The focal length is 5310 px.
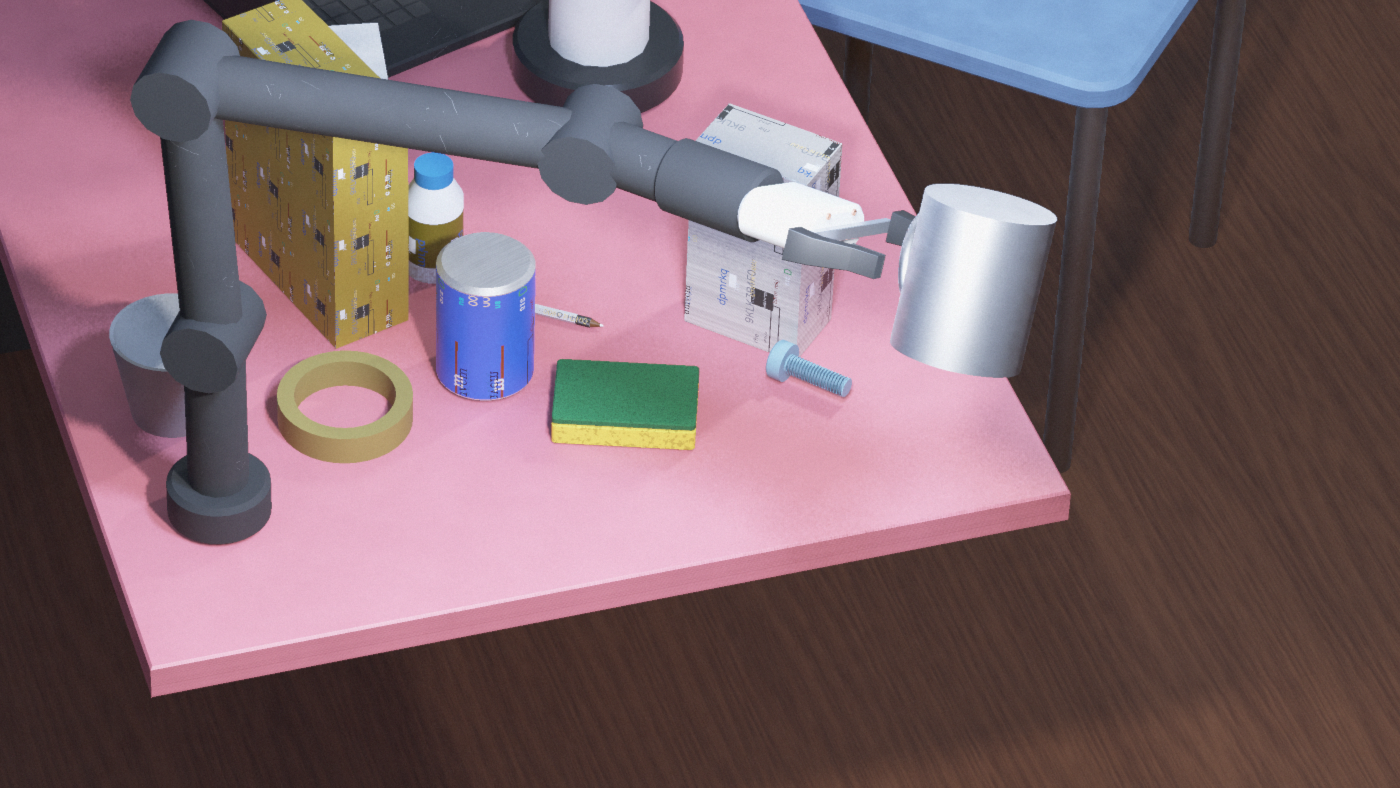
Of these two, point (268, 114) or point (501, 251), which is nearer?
point (268, 114)

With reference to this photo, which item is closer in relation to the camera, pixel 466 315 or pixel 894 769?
pixel 466 315

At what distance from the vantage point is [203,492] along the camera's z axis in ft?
12.61

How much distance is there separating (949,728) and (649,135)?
3.958 ft

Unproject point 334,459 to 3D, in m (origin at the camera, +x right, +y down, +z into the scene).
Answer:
(-0.271, 0.048, 3.929)

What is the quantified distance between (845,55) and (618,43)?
1098 millimetres

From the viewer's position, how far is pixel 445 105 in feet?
11.96

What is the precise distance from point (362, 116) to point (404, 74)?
0.67 metres

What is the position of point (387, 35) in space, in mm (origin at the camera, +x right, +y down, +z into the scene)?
(-254, -291, 4312)

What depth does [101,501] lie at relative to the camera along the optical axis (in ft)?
12.76

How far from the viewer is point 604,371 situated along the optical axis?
3.98 meters

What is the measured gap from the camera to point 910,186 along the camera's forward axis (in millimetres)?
5315

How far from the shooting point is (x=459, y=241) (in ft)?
12.99

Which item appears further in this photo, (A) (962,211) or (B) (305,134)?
(B) (305,134)

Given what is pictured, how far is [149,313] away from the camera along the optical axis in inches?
155.68

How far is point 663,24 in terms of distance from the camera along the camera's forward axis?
429.7cm

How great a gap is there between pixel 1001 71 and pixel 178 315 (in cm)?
117.6
